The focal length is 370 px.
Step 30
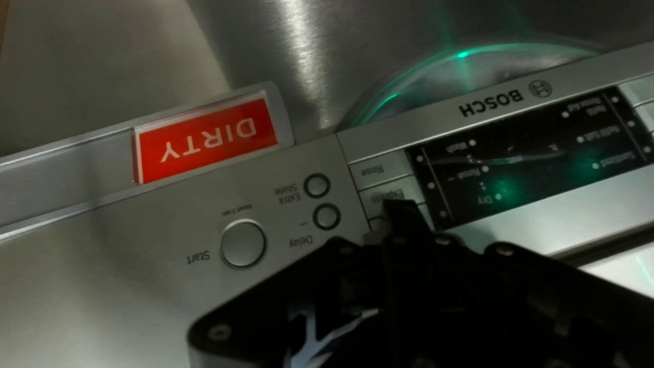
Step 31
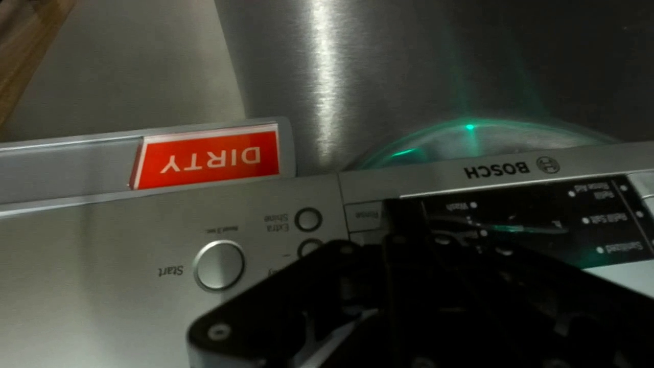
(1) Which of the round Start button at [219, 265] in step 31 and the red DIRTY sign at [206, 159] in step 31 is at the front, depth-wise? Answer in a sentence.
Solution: The round Start button is nearer the lens.
